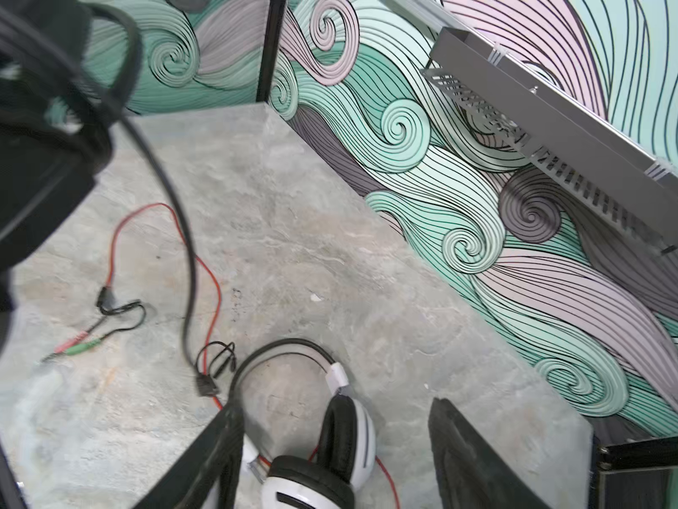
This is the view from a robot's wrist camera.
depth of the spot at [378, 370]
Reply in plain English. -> In camera coordinates, the spot at [378, 370] has a depth of 50.3 cm.
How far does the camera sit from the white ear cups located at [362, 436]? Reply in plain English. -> The camera depth at the white ear cups located at [362, 436] is 33.6 cm.
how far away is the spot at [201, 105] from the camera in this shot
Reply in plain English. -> The spot at [201, 105] has a depth from the camera of 78.8 cm.
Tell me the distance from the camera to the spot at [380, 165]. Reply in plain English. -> The depth of the spot at [380, 165] is 73.3 cm.
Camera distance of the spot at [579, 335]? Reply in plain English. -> The spot at [579, 335] appears at a camera distance of 58.3 cm.
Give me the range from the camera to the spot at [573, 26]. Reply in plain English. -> Looking through the camera, the spot at [573, 26] is about 42.7 cm away.
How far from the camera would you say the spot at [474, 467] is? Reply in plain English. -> The distance from the camera to the spot at [474, 467] comes out to 6.7 cm.
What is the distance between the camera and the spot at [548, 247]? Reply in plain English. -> The estimated depth of the spot at [548, 247] from the camera is 56.3 cm.
